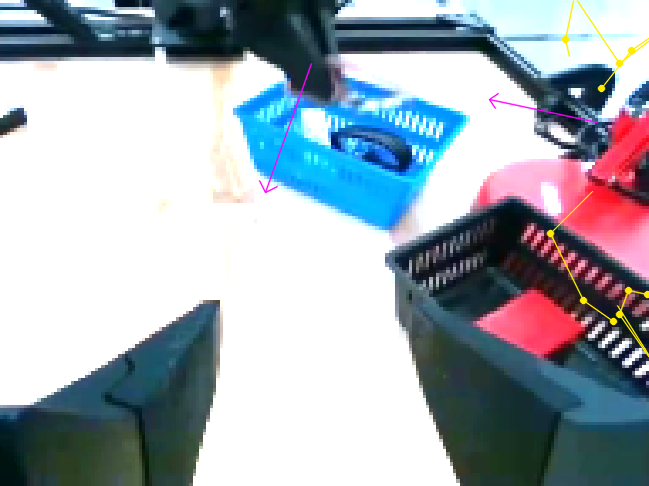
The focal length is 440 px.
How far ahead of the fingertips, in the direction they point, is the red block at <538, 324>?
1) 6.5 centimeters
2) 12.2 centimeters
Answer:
2) 12.2 centimeters
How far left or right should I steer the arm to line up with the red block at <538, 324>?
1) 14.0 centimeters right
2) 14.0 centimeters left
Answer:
1) 14.0 centimeters right
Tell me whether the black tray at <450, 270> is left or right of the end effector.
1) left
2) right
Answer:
2) right
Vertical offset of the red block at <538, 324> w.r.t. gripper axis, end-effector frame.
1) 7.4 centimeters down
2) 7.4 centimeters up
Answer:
1) 7.4 centimeters down
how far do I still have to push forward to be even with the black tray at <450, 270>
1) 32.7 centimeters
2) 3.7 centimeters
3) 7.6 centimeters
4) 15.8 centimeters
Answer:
4) 15.8 centimeters
